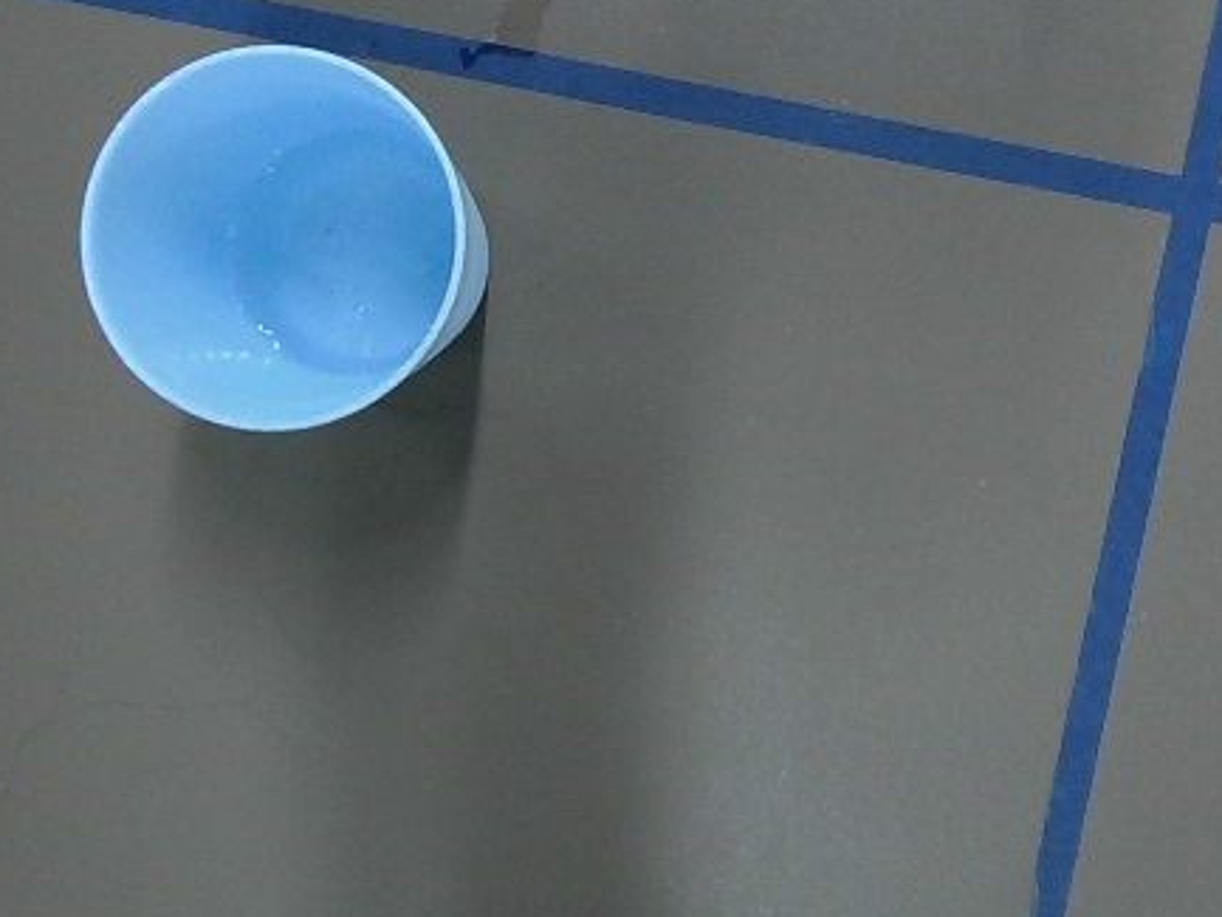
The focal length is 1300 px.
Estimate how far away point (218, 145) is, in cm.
29.3
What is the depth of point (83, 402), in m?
0.344
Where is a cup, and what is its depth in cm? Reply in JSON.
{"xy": [286, 249], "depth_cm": 33.3}
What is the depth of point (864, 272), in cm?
33.7
